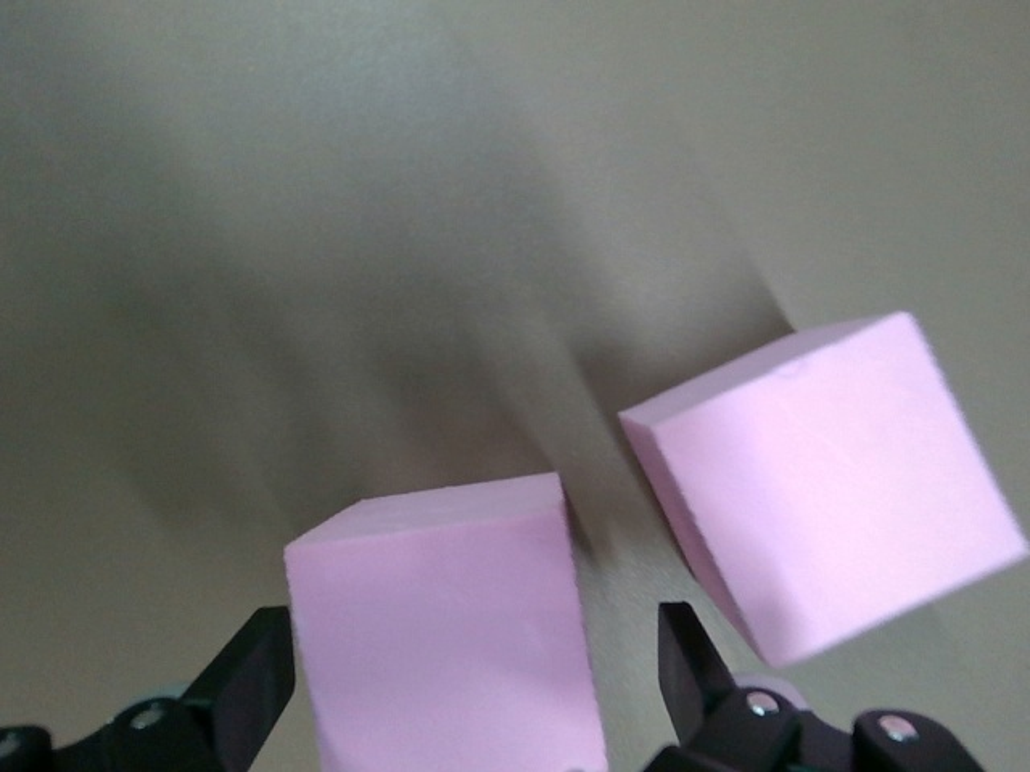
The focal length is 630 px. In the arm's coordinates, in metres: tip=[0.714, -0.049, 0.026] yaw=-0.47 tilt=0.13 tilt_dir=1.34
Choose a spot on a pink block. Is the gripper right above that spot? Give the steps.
Pink block: at (443, 636)
Spot straight below the gripper: (477, 615)
Offset right in the image ~ -0.005 m
Offset up in the image ~ 0.004 m
Image right, in the arm's axes = (cos(yaw), sin(yaw)) = (cos(-0.47), sin(-0.47)) = (0.892, -0.453)
Image up, in the arm's axes = (-sin(yaw), cos(yaw)) = (0.453, 0.892)
Move = offset right * image right + offset up * image up = -0.005 * (0.892, -0.453) + 0.004 * (0.453, 0.892) = (-0.003, 0.006) m
New position = tip + move = (0.714, -0.049) + (-0.003, 0.006) = (0.711, -0.043) m
Distance to move = sqrt((-0.003)**2 + 0.006**2) = 0.007 m
Lined up (within 0.02 m)? 0.007 < 0.02, so yes
